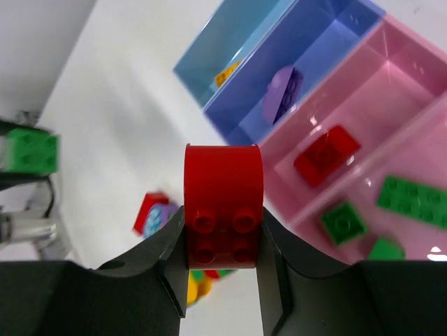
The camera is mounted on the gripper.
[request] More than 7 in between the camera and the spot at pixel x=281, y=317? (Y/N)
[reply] N.
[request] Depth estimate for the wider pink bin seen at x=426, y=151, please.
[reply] About 9.5 in.
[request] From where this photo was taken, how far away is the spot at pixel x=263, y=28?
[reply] About 13.0 in.
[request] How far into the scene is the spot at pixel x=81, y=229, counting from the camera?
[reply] About 21.3 in.
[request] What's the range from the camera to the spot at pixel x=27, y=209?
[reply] About 25.4 in.
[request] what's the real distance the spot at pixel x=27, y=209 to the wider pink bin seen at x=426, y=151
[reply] About 30.6 in.
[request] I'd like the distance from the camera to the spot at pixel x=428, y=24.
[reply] About 9.8 in.
